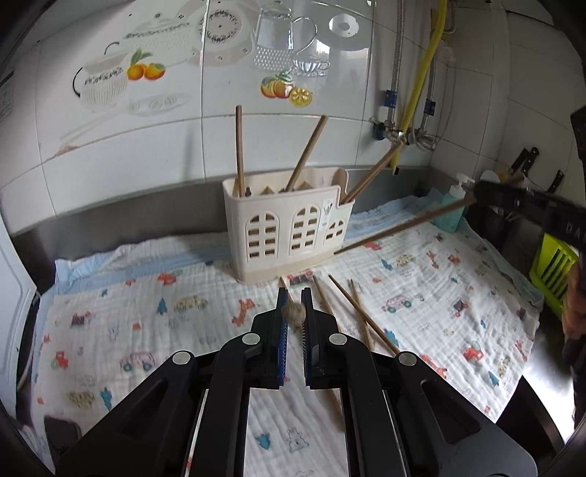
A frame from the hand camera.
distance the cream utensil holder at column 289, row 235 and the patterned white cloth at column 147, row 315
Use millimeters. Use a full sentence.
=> Taking depth into account, the cream utensil holder at column 289, row 235 and the patterned white cloth at column 147, row 315 are 236 millimeters apart.
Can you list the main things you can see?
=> I can see a white basket, several wooden sticks or utensils, a patterned cloth, a teal pump bottle, a yellow hose and something bright green on the right.
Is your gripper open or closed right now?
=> It's partly open, with a narrow gap between its two black fingers.
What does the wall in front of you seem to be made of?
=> It seems to be made of glossy ceramic tiles.
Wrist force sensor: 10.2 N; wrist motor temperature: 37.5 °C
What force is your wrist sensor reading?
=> My wrist force sensor is reading 10.2 N.
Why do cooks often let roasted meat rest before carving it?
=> Resting lets the juices settle, so less of them run out when the meat is cut.
